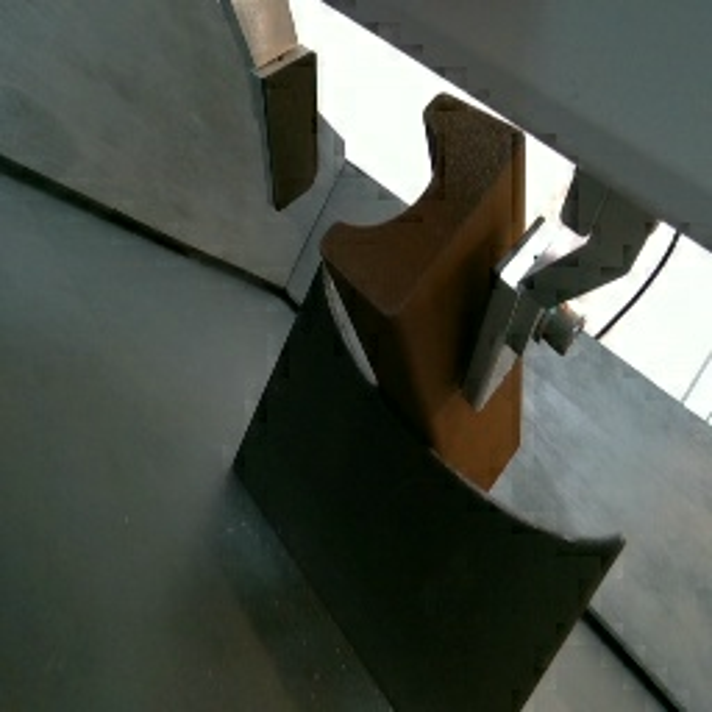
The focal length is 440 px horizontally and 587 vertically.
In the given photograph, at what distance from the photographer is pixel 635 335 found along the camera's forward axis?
505 mm

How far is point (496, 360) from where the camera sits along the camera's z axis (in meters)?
0.119

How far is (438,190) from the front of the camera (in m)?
0.121

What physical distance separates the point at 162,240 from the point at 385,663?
30.6 cm

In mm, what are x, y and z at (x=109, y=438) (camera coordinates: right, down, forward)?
(-82, 21, 150)

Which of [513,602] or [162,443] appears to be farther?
[162,443]

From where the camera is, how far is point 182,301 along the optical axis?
287mm

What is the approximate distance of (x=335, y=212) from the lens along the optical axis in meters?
0.541

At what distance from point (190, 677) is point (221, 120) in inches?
15.32

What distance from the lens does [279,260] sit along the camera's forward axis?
467 mm

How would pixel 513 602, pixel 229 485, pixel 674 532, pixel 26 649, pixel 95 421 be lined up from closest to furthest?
pixel 26 649, pixel 513 602, pixel 95 421, pixel 229 485, pixel 674 532

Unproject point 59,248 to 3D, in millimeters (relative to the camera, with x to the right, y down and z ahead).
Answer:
(-156, -45, 234)

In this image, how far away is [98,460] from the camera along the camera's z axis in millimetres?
139

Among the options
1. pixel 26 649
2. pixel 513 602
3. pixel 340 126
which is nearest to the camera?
pixel 26 649

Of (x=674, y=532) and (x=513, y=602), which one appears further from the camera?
(x=674, y=532)

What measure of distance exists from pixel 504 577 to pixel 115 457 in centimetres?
12.7

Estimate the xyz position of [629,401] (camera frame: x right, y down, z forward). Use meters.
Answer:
(0.260, 0.030, 0.397)

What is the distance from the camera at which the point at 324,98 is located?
29.70 inches

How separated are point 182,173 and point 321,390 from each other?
0.891 ft

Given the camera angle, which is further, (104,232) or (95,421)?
(104,232)

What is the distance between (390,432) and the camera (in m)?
0.147

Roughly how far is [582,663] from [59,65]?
17.03 inches

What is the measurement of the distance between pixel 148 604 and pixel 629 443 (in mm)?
394
